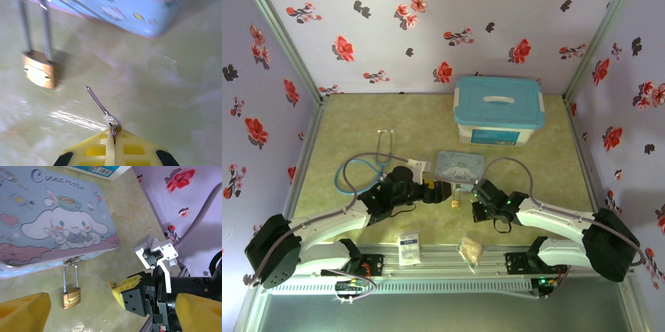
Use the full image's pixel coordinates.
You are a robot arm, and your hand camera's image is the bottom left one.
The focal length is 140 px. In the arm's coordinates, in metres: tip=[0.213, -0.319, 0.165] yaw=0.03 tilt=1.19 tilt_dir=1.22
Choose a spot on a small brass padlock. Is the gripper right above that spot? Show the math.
Small brass padlock: at (71, 296)
Where the gripper would land: (40, 308)
Gap right in the image ~ 0.033 m
Gap up in the image ~ 0.020 m
Image right, in the arm's axes = (cos(yaw), sin(yaw)) = (cos(0.03), sin(0.03)) = (1.000, 0.030)
Image up, in the arm's axes = (-sin(yaw), cos(yaw)) = (-0.030, 1.000)
Move = gap right * image right + gap up * image up = 0.033 * (1.000, 0.030) + 0.020 * (-0.030, 1.000) = (0.032, 0.021) m
New position = tip + move = (0.213, -0.319) + (0.032, 0.021) = (0.245, -0.298) m
Length of the move = sqrt(0.032**2 + 0.021**2) = 0.038 m
Lined up (within 0.02 m)? 0.038 >= 0.02, so no
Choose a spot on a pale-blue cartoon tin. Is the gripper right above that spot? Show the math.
Pale-blue cartoon tin: at (52, 217)
Where the gripper would land: (40, 308)
Gap right in the image ~ -0.037 m, after correcting for the viewing angle (in raw pixels, the point is right of the landing spot)
Gap up in the image ~ 0.096 m
Image right, in the arm's axes = (cos(yaw), sin(yaw)) = (cos(0.03), sin(0.03)) = (1.000, 0.030)
Image up, in the arm's axes = (-sin(yaw), cos(yaw)) = (-0.030, 1.000)
Move = gap right * image right + gap up * image up = -0.037 * (1.000, 0.030) + 0.096 * (-0.030, 1.000) = (-0.040, 0.095) m
New position = tip + move = (0.213, -0.319) + (-0.040, 0.095) = (0.173, -0.224) m
Length of the move = sqrt((-0.040)**2 + 0.095**2) = 0.103 m
Lined up (within 0.02 m)? 0.103 >= 0.02, so no
